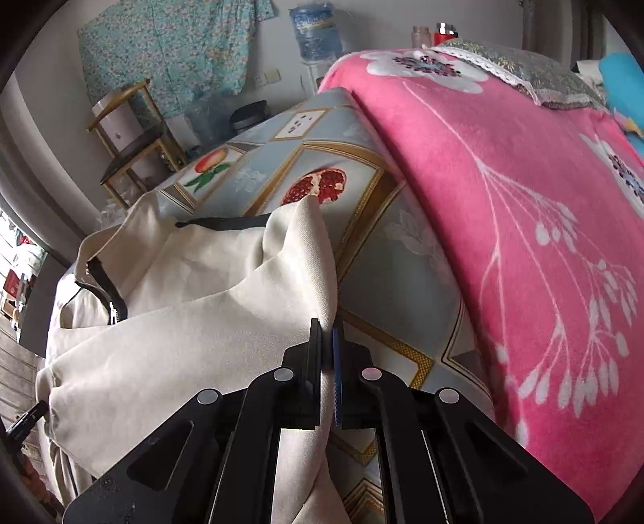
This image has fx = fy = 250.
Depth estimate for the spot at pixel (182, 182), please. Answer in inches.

12.0 in or so.

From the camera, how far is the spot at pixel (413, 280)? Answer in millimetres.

Its depth is about 140 mm.

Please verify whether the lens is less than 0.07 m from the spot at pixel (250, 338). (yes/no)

No.

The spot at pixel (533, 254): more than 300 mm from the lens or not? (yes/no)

No.

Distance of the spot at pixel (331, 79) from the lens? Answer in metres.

Roughly 0.391 m.

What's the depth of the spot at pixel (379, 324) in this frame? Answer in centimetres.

Roughly 13.0 cm from the viewpoint.

